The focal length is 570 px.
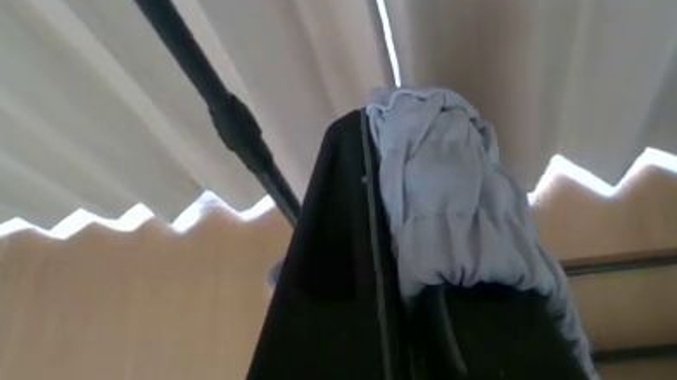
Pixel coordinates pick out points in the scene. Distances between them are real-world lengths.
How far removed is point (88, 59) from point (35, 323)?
0.812 metres

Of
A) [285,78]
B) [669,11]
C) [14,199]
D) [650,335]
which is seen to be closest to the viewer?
[669,11]

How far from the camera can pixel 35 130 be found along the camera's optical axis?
1.000 m

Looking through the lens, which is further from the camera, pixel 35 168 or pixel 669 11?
pixel 35 168

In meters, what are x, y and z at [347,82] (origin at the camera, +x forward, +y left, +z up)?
(0.877, -0.013, 0.171)

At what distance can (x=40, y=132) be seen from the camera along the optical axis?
39.66 inches

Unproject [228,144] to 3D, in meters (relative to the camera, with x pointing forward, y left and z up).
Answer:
(0.458, 0.090, 0.038)

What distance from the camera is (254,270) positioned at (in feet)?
4.204

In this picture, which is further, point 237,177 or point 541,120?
point 237,177

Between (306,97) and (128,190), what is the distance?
502 millimetres

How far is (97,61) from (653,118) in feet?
2.953

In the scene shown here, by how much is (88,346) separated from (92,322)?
0.054 metres

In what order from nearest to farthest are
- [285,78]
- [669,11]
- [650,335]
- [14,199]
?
[669,11]
[285,78]
[650,335]
[14,199]

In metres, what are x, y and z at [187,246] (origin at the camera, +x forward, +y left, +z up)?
(1.349, 0.361, -0.130)

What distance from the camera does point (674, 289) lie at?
1.067 m

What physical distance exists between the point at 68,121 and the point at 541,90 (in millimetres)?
798

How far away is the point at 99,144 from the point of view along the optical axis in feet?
3.491

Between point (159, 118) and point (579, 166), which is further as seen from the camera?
point (579, 166)

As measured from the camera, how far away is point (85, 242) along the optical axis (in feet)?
4.642

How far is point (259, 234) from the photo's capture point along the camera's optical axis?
1.315 meters

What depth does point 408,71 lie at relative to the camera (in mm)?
806

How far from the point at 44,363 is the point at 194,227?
0.449m

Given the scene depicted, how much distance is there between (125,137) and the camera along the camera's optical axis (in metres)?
1.050
